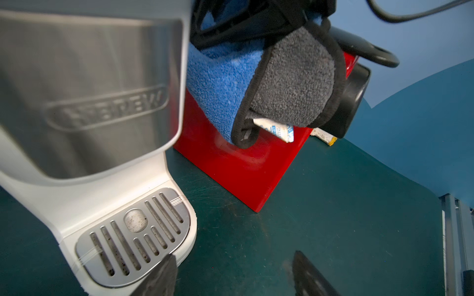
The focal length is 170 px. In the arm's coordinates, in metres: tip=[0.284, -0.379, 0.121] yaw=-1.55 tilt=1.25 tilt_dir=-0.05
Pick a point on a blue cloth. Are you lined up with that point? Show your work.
Blue cloth: pixel (221, 84)
Going straight down, the gripper lands at: (211, 279)
Offset right in the image ≈ -0.021 m (measured parallel to the ground, though from here the point appears right of the landing spot)
Offset up in the image ≈ 0.088 m
Image right, in the arm's axes = (cos(yaw), sin(yaw)) = (cos(-1.55), sin(-1.55)) = (0.021, -1.000)
Image up, in the arm's axes = (-sin(yaw), cos(yaw)) = (1.000, 0.021)
Move = offset right · image right + offset up · image up = -0.021 · (0.021, -1.000) + 0.088 · (1.000, 0.021) = (0.088, 0.023) m
New position = tip + move = (0.284, -0.379) + (0.088, 0.023) = (0.372, -0.356) m
Length of the move = √(0.088² + 0.023²) = 0.091 m
Lined up (within 0.02 m)? 0.091 ≥ 0.02, so no
